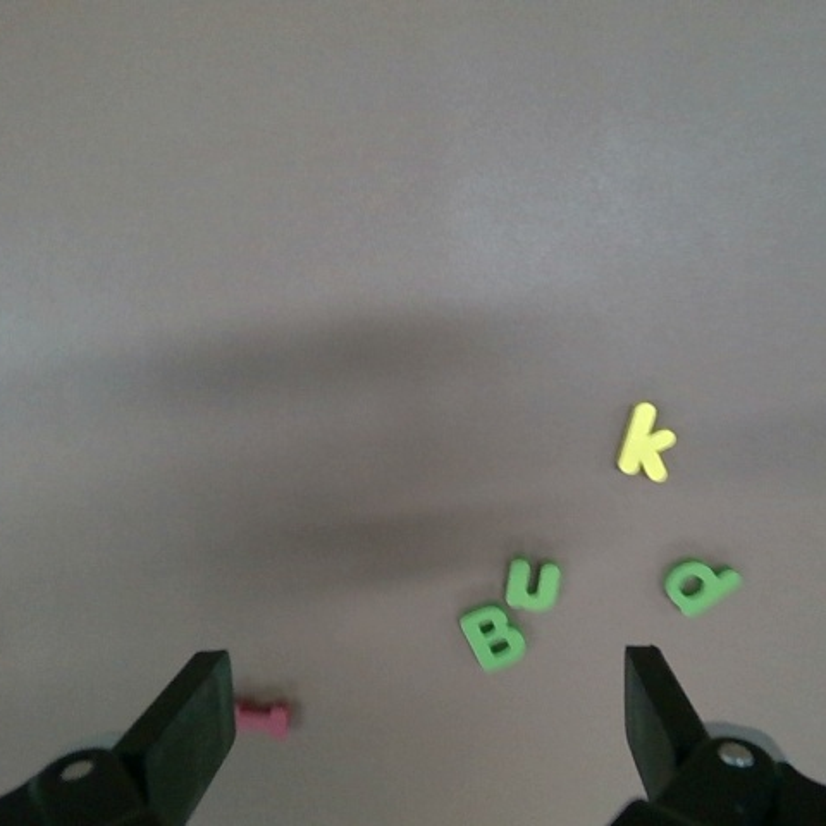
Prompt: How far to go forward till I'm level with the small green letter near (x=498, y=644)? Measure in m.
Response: 0.155 meters ahead.

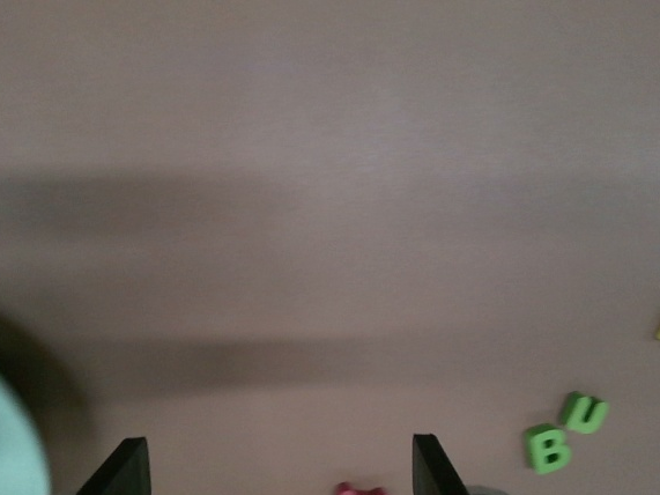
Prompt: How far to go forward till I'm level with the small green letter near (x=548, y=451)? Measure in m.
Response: 0.117 meters ahead.

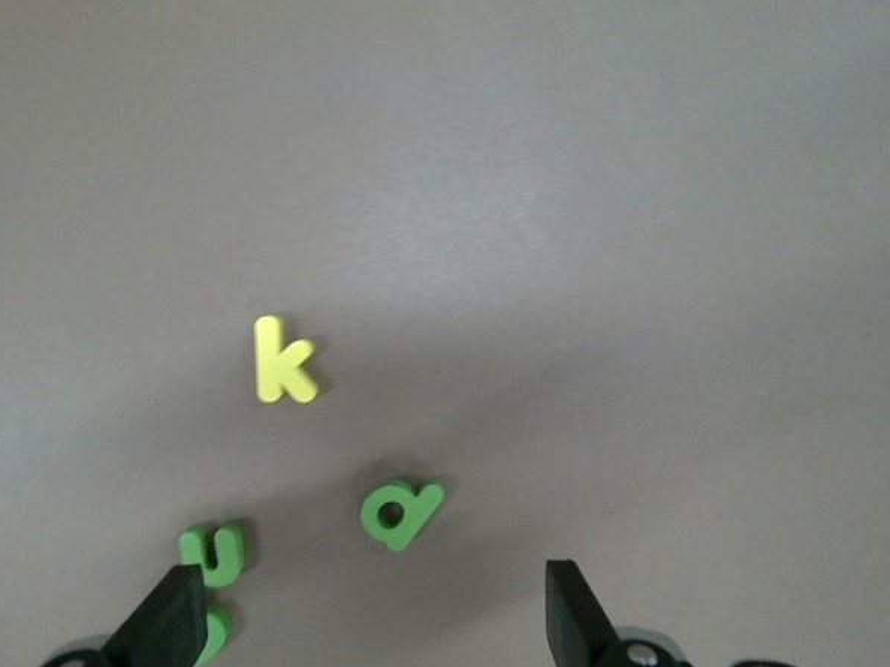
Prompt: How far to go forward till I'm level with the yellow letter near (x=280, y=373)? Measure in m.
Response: 0.066 meters ahead.

